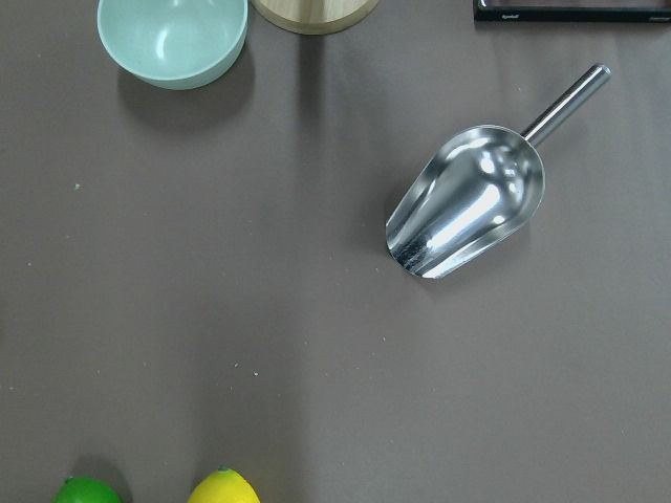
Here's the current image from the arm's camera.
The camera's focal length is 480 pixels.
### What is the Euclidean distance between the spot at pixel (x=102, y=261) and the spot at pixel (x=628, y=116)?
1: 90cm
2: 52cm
2

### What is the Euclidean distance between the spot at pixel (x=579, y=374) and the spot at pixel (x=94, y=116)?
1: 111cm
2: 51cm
2

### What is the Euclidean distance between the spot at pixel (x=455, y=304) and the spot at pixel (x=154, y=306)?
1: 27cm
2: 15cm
1

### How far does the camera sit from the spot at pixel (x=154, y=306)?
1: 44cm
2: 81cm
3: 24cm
1

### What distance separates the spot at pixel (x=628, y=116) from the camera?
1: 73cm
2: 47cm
2

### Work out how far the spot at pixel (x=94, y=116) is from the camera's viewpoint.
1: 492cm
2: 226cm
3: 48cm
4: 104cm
3

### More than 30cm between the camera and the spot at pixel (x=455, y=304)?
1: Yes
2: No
1

